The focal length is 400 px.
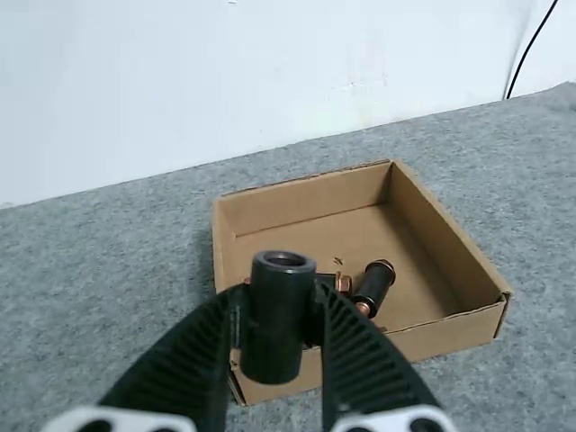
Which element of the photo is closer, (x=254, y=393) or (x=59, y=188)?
(x=254, y=393)

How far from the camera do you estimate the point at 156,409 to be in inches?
2.95

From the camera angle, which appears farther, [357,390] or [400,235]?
[400,235]

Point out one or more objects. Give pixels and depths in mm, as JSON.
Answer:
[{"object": "cardboard box", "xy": [306, 202], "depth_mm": 333}]

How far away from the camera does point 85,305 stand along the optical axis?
0.965ft

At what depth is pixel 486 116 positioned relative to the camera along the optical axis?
475 millimetres

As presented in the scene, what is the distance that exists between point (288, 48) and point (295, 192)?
178 millimetres

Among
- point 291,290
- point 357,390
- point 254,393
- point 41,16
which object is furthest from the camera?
point 41,16

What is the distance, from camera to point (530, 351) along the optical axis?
226 millimetres

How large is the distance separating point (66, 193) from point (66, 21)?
0.17m

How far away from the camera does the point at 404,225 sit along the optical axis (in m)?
0.32

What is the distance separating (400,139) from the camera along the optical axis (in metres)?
0.45

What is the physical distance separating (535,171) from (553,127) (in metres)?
0.10

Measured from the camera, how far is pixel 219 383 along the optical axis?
0.284 feet

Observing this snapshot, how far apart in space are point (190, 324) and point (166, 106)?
14.17 inches

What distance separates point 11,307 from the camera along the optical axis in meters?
0.30

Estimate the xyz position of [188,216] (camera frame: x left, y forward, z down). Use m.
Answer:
(0.101, 0.373, 0.000)

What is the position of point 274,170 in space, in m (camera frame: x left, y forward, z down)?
(0.026, 0.427, -0.048)
